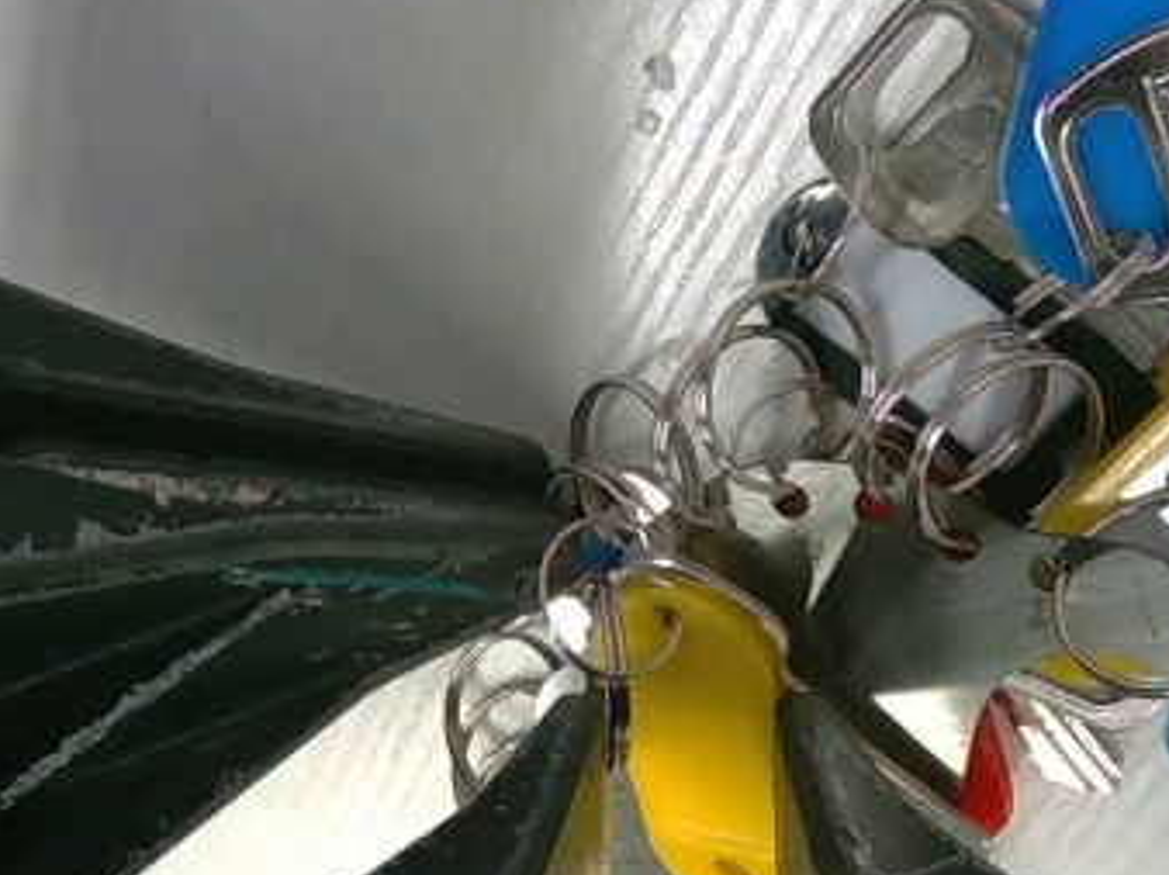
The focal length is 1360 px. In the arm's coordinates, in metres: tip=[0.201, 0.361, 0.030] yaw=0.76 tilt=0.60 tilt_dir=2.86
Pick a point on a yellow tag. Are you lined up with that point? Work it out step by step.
Yellow tag: pixel (703, 707)
Spot straight below the gripper: (700, 706)
Error right in the image: about 0.001 m
Error up in the image: about -0.001 m
Image right, in the arm's axes = (cos(yaw), sin(yaw)) = (cos(0.76), sin(0.76)) = (0.725, 0.689)
Image up, in the arm's axes = (-sin(yaw), cos(yaw)) = (-0.689, 0.725)
Move = error right * image right + error up * image up = 0.001 * (0.725, 0.689) + (-0.001) * (-0.689, 0.725) = (0.001, 0.000) m
Goal = tip + move = (0.201, 0.361) + (0.001, 0.000) = (0.202, 0.361) m
Distance to move = sqrt(0.001^2 + 0.000^2) = 0.001 m
Lined up (within 0.02 m)? 0.001 < 0.02, so yes
